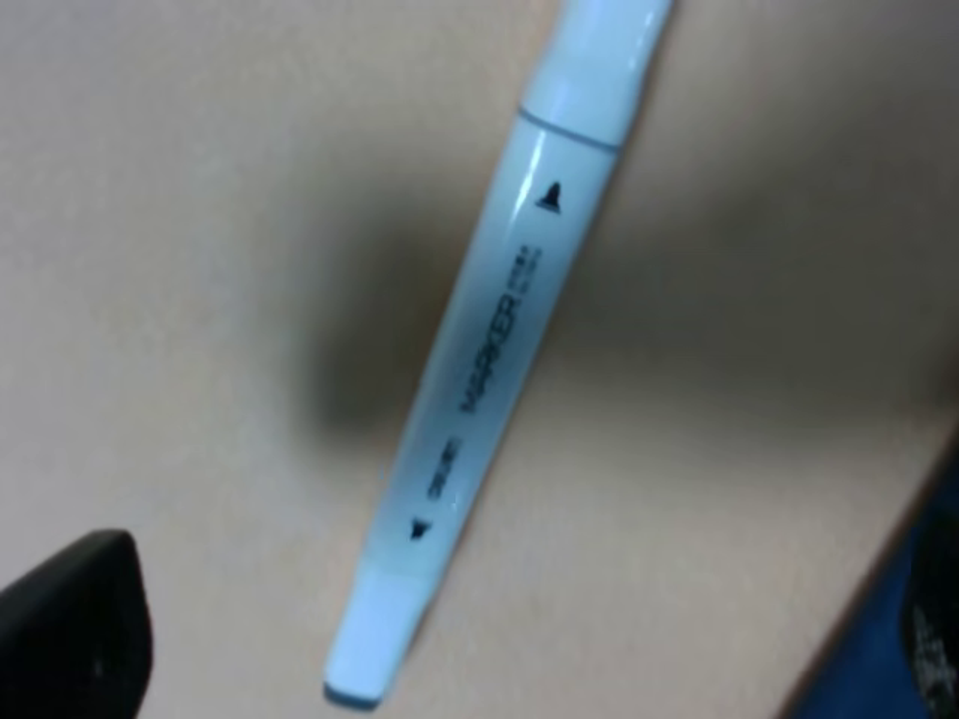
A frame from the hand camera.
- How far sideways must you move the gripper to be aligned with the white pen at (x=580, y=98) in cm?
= right: 1.0
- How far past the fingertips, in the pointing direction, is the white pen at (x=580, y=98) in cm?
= 3.2
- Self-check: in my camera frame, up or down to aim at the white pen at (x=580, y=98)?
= up
